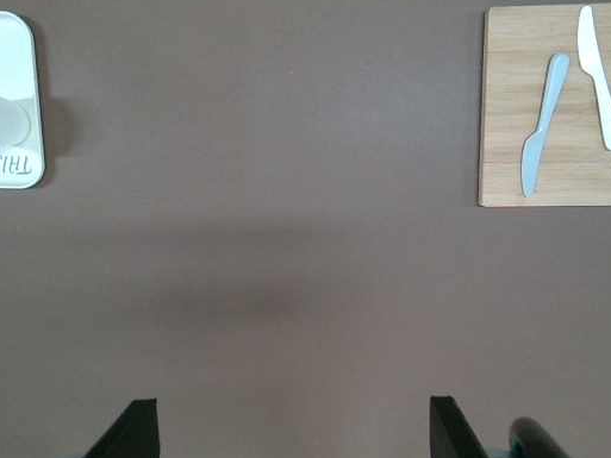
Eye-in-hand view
(1) I want to know how far the point at (135,363) is from the camera.
Solution: 0.663 meters
(2) Between the point at (578,25) and the point at (247,433), which is further from where the shot was taken?
Solution: the point at (247,433)
(3) How far off is the point at (432,160) from whoever took this picture?
Solution: 0.588 meters
